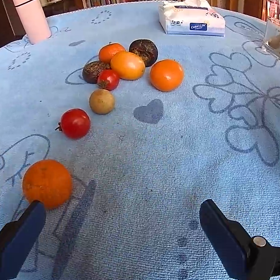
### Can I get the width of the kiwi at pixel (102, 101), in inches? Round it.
It measures about 1 in.

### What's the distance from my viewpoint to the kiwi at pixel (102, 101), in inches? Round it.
Roughly 7 in from the viewpoint.

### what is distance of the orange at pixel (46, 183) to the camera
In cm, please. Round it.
Depth: 12 cm.

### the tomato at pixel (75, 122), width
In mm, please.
I'd put it at 29 mm.

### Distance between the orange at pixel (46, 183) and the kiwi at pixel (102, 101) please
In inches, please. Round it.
Somewhere around 4 in.

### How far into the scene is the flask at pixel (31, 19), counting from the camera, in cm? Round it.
36 cm, roughly.

